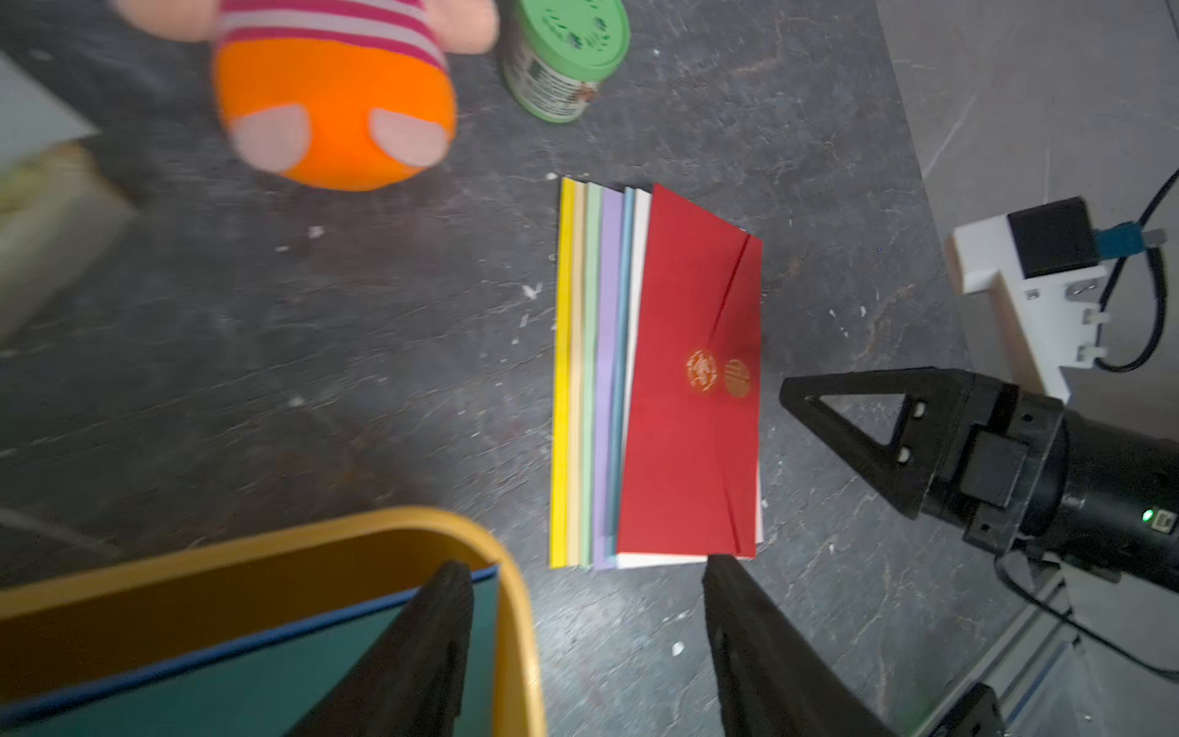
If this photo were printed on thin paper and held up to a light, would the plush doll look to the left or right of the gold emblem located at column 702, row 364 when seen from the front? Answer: Left.
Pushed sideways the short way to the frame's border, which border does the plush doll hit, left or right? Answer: Left.
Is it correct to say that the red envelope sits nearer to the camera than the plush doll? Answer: No.
